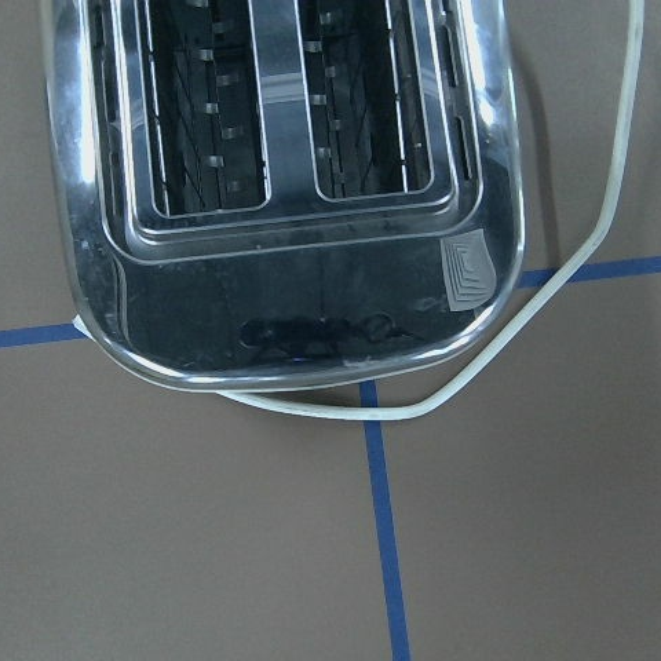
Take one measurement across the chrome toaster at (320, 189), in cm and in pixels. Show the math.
True span ≈ 15.1 cm
Opposite edges: (59, 201), (520, 181)
Span in the image = √((520 - 59)² + (201 - 181)²) = 461 px
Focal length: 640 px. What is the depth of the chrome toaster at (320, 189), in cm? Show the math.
Depth = focal length × true span / span in the image = 640 × 15.1 / 461 = 21.0 cm
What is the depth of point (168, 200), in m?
0.218
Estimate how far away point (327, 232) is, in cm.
20.5
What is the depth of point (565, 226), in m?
0.391
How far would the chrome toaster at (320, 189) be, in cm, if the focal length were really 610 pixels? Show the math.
Depth = focal length × true span / span in the image = 610 × 15.1 / 461 = 20.0 cm
